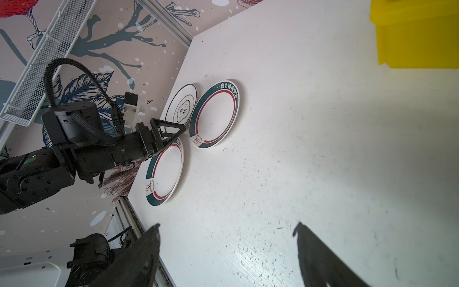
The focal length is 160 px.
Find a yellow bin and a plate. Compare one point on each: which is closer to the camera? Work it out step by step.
Yellow bin: at (416, 25), depth ~ 15.2 cm
Plate: at (214, 114), depth ~ 43.9 cm
Comparison: 15.2 < 43.9
Closer: yellow bin
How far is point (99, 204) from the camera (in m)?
0.65
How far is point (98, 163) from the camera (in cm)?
30.5
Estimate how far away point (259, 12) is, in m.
0.46
